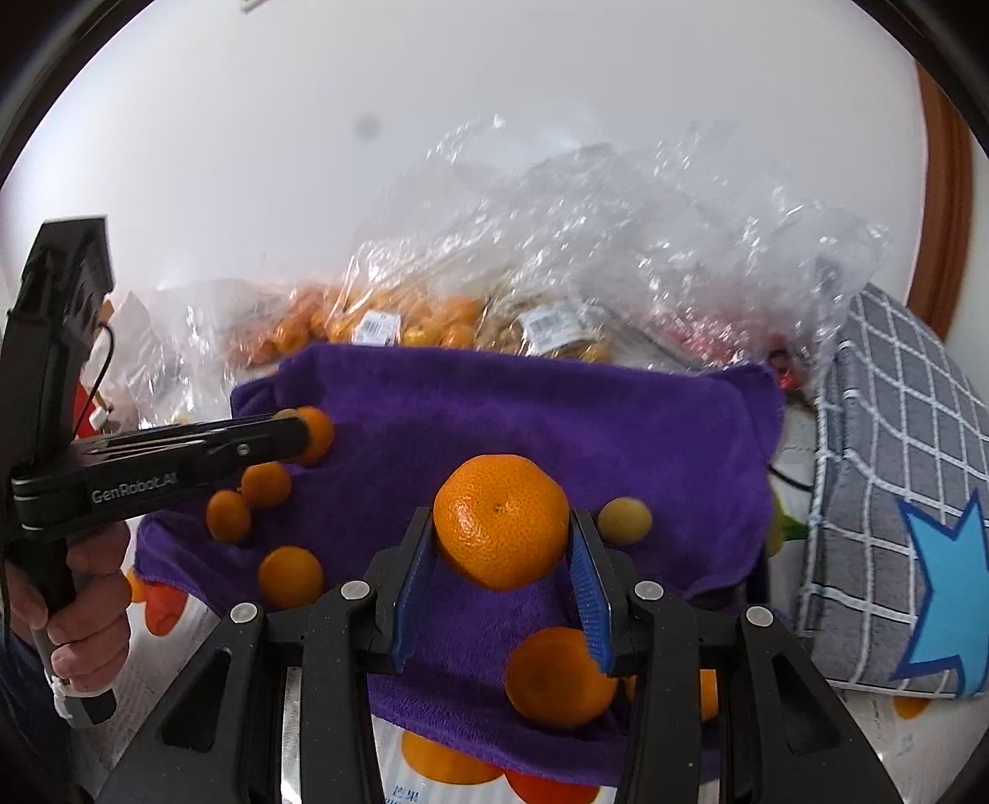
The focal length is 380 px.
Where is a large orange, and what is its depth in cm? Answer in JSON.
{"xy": [499, 512], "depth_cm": 10.3}
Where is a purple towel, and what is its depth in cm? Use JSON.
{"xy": [688, 444], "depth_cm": 20.3}
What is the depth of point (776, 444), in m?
0.186
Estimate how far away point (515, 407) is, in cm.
25.2
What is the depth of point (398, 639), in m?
0.065
